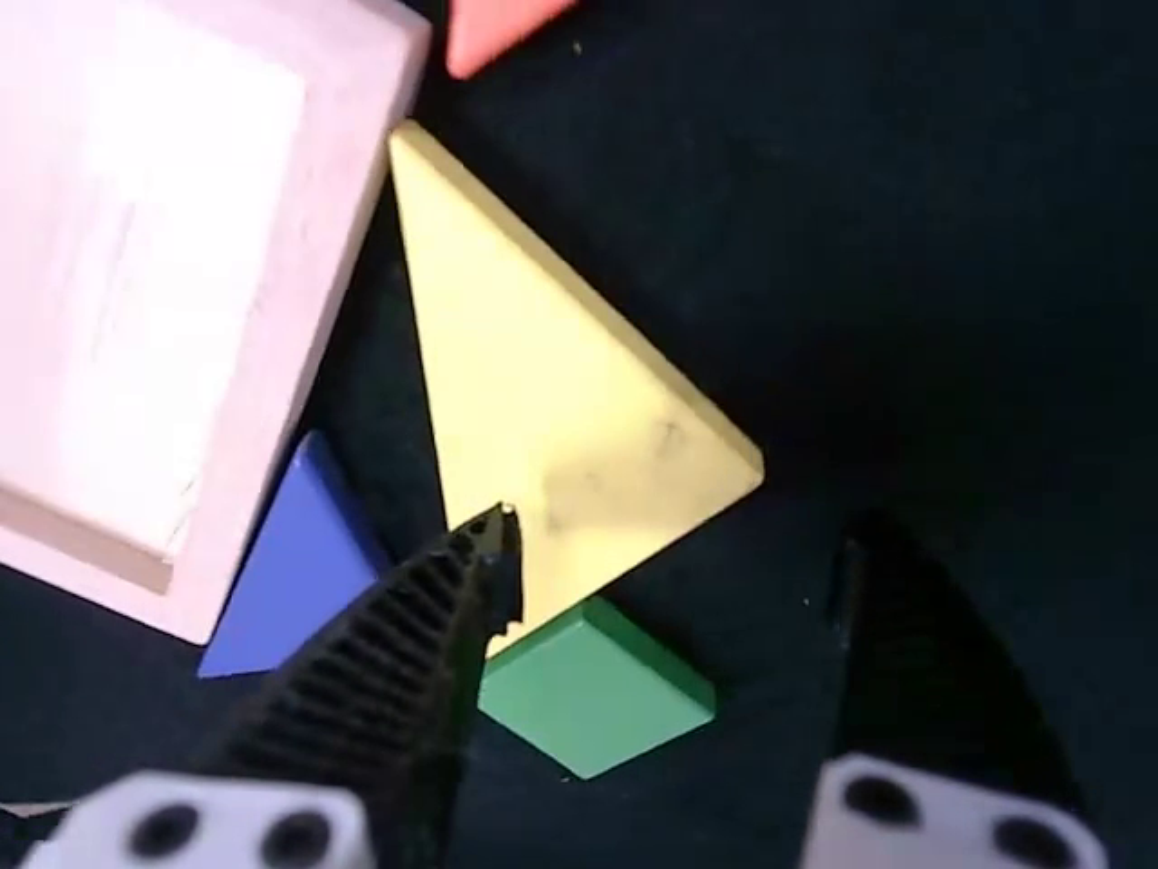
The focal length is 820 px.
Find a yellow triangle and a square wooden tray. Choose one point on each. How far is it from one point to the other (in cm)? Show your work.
Yellow triangle: at (565, 420), depth: about 12.4 cm
Square wooden tray: at (194, 143), depth: about 11.3 cm
Gap across the image: about 6.3 cm
Depth gap = 12.4 - 11.3 = 1.1 cm
Distance = sqrt(gap across the image^2 + depth gap^2) = sqrt(6.3^2 + 1.1^2) = 6.4 cm
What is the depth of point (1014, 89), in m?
0.099
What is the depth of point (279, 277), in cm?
12.1
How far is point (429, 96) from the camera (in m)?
0.107
